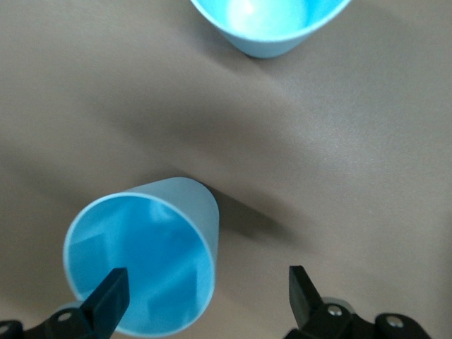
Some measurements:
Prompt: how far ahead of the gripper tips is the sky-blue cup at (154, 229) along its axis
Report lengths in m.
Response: Roughly 0.049 meters.

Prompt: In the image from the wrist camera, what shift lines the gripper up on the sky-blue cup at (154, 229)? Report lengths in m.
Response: 0.046 meters to the left, 0.009 meters up.

